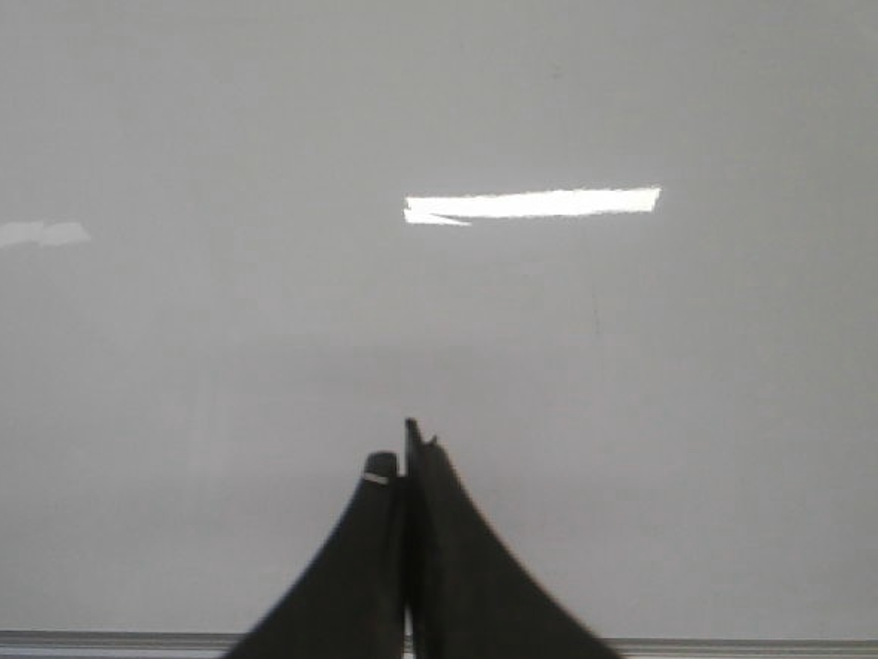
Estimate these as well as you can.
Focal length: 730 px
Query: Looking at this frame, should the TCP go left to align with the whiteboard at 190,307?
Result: Yes.
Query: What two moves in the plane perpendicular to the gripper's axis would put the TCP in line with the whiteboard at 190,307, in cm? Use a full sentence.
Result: In the end effector's frame, pointing the fingers straight at the whiteboard at 190,307 calls for a shift of 10.7 cm to the left and 5.8 cm down.
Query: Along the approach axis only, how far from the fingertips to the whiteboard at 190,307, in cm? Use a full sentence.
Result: Only counting the approach direction, the whiteboard at 190,307 is forward of the fingertip plane by 24.1 cm.
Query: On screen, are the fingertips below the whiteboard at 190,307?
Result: Yes.
